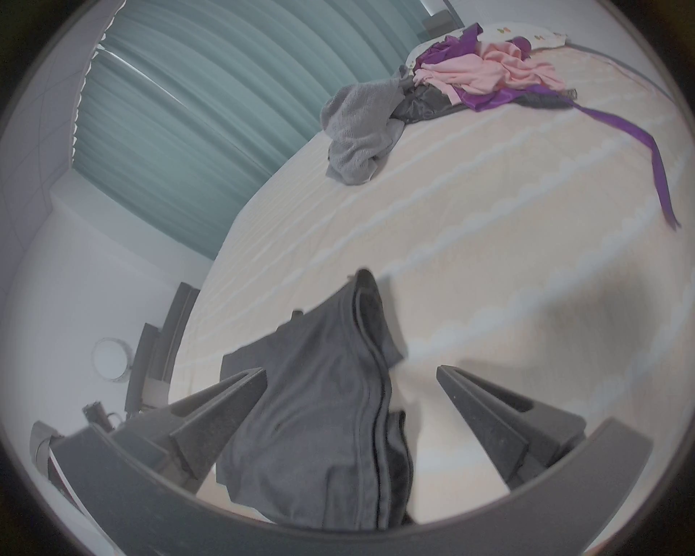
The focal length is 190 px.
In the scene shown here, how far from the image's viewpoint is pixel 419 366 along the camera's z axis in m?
0.117

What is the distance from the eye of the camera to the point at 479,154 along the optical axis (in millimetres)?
159

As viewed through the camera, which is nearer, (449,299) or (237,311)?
(449,299)

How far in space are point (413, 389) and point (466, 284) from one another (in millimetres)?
82

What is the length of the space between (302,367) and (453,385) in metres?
0.130

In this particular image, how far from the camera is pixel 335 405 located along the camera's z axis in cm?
12.8

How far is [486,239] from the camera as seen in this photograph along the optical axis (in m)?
0.124

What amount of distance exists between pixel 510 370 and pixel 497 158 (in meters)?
0.199

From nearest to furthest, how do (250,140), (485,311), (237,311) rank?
(485,311)
(237,311)
(250,140)

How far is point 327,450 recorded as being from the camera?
108 mm

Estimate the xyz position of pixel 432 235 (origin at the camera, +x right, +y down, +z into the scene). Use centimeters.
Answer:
(7.7, -3.9, 15.8)

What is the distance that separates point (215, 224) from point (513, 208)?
92.44 inches

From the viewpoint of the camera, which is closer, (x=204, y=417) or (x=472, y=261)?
(x=204, y=417)

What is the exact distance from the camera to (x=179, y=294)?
181.4cm

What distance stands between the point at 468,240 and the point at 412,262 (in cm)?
5.1

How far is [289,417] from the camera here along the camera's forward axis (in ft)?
0.458

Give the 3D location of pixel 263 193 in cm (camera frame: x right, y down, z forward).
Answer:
(-48.7, -49.9, 98.9)

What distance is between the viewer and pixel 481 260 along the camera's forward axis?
120mm

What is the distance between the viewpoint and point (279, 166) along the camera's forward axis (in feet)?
4.485

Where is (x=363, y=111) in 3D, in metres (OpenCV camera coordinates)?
(0.027, -0.271, 0.242)

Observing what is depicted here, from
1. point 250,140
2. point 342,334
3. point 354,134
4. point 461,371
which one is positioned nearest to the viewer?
point 461,371

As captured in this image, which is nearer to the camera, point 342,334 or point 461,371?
point 461,371

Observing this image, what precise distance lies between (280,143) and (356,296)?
62.48 inches
